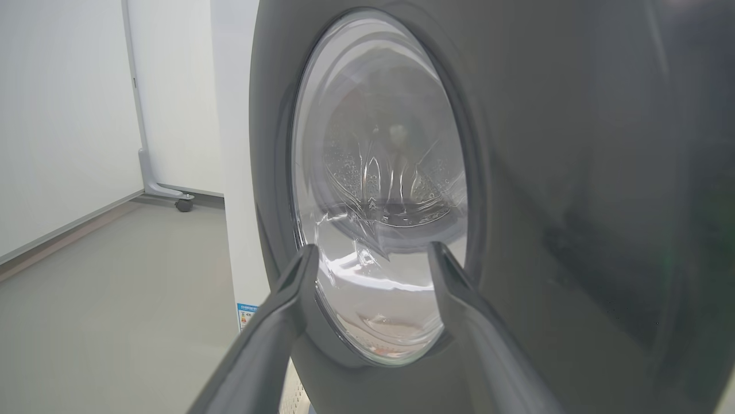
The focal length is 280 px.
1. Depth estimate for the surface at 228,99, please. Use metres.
about 0.399 m
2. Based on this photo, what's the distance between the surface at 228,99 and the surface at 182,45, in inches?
about 30.5 in
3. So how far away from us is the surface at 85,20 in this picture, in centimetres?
about 74.5 cm
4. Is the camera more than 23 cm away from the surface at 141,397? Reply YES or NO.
YES
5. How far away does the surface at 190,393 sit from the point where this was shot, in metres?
about 0.519 m
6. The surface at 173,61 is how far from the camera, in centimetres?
about 92.6 cm
